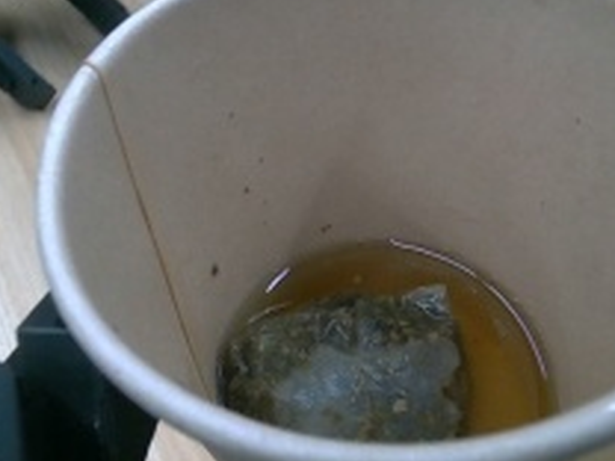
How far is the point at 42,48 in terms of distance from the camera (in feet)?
1.296

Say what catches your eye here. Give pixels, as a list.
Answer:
- used tea bag [356, 364]

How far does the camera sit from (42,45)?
396mm

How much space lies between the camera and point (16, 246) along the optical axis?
291mm

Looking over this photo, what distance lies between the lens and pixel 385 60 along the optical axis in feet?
0.350

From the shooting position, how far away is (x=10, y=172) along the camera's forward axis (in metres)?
0.323

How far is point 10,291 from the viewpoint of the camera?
0.275 m
